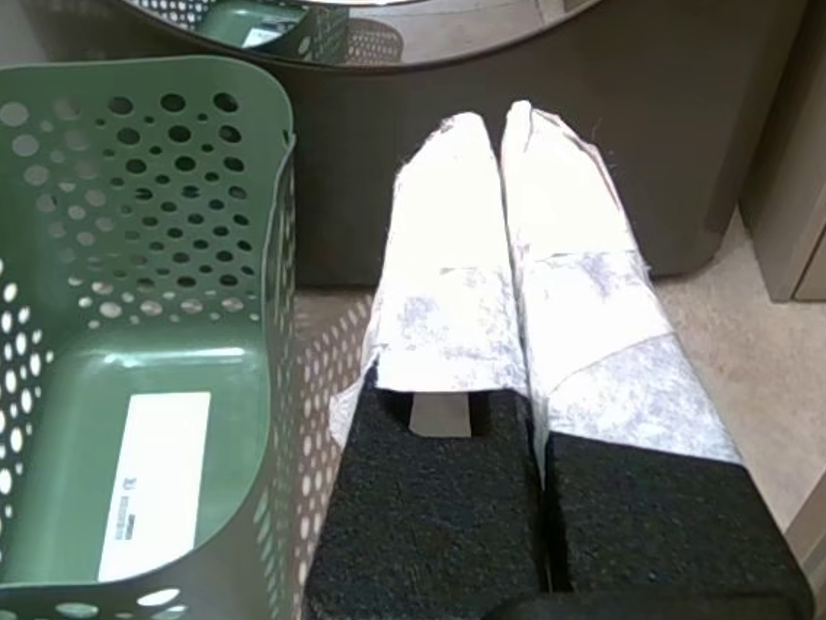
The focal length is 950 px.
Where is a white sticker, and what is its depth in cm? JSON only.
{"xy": [166, 418], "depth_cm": 81.3}
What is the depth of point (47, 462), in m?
0.78
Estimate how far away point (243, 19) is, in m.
0.66
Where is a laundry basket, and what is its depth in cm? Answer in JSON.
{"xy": [12, 469], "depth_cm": 74.0}
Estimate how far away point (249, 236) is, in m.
0.79
